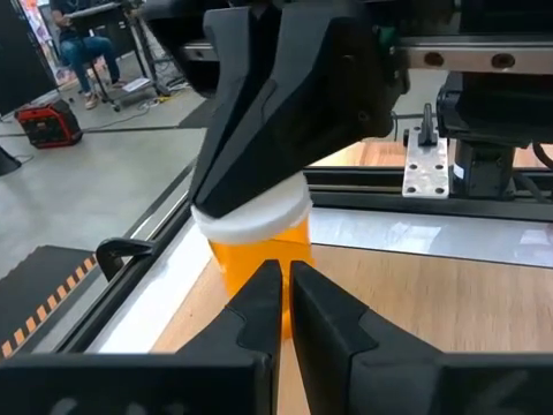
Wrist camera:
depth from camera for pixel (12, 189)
The depth of pixel (12, 189) is 2.65 meters.

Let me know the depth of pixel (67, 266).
The picture puts pixel (67, 266) at a depth of 1.78 meters.

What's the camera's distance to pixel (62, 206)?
From the viewpoint of this photo, pixel (62, 206) is 2.30 meters away.

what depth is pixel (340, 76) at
The picture puts pixel (340, 76) at a depth of 0.12 meters.

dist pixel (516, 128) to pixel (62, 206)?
The direct distance between pixel (516, 128) and pixel (62, 206) works out to 2.62 meters.

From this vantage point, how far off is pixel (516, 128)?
From the viewpoint of this photo, pixel (516, 128) is 0.12 meters away.

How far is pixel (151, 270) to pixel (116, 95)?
From pixel (151, 270) to pixel (116, 95) it is 3.79 meters.

